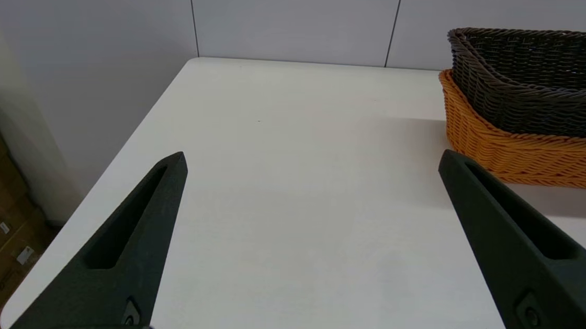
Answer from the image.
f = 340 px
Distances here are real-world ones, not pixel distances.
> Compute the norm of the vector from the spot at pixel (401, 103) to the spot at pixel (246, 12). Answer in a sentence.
It comes to 341 mm.
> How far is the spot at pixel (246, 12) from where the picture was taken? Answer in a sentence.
The camera is 654 mm from the spot at pixel (246, 12).
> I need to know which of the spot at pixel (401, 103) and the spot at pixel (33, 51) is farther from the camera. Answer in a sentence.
The spot at pixel (33, 51) is more distant.
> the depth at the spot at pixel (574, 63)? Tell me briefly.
507 mm from the camera.
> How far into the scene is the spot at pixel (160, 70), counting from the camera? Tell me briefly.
Estimated at 724 mm.
